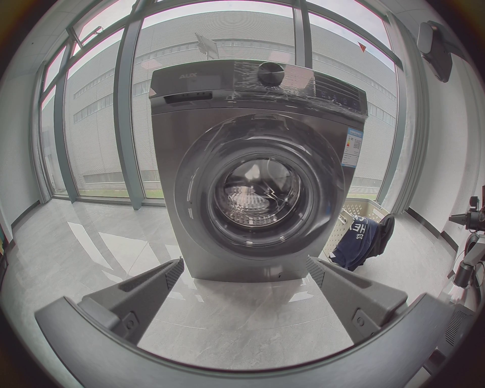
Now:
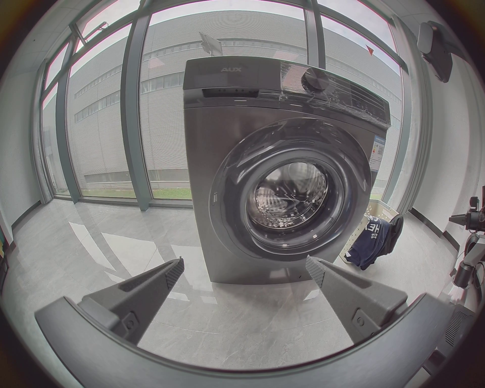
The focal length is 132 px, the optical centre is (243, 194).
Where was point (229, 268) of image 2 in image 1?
[206, 264]
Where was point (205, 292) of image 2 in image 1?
[186, 287]
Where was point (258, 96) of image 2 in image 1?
[212, 97]
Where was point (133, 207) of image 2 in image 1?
[127, 206]
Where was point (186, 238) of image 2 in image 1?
[173, 236]
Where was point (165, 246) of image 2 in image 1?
[153, 243]
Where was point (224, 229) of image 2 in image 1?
[191, 224]
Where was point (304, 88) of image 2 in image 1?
[258, 84]
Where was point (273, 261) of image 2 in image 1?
[249, 260]
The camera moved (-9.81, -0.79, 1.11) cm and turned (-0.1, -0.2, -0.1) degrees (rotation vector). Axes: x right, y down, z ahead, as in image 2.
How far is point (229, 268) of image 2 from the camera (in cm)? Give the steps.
In image 1: (206, 264)
Lens distortion: too large to triangulate
Estimated depth ≈ 49.8 cm
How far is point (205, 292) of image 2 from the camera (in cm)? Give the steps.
In image 1: (186, 287)
Lens distortion: too large to triangulate
Estimated depth ≈ 52.5 cm
